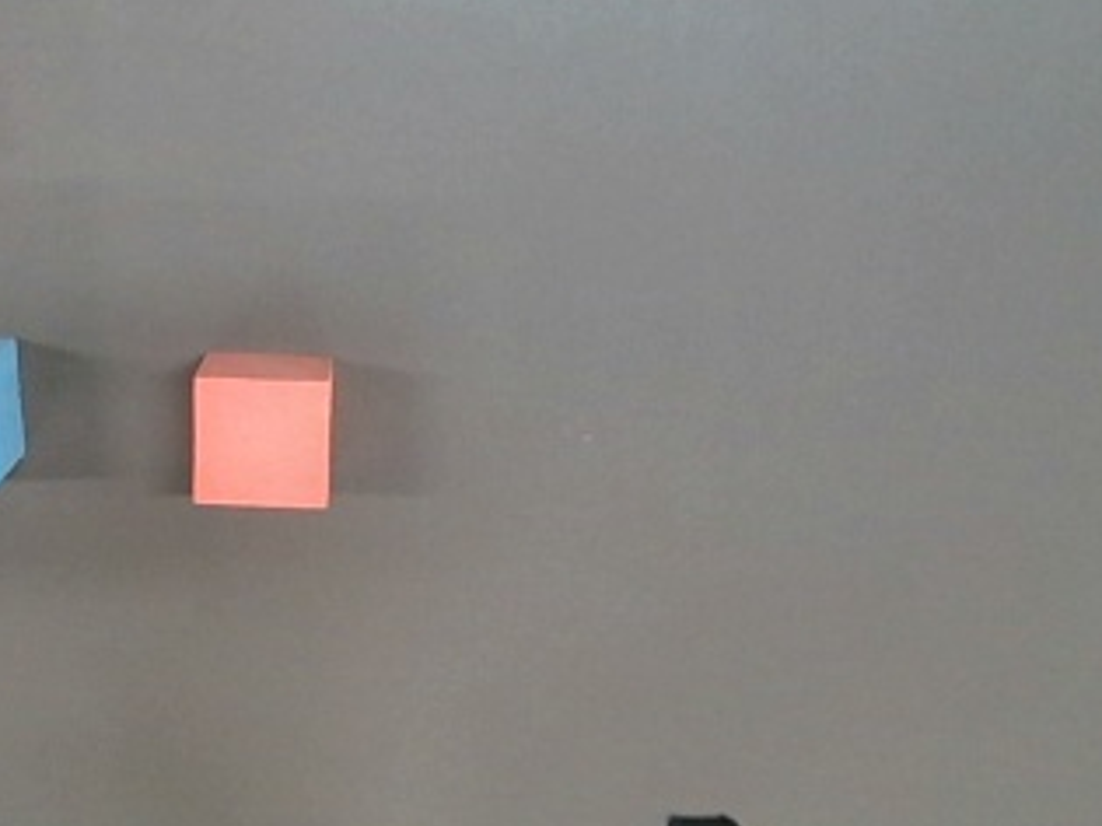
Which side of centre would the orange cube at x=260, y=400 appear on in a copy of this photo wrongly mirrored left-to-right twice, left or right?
left
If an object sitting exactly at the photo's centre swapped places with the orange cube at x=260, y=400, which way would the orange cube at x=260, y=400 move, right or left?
right
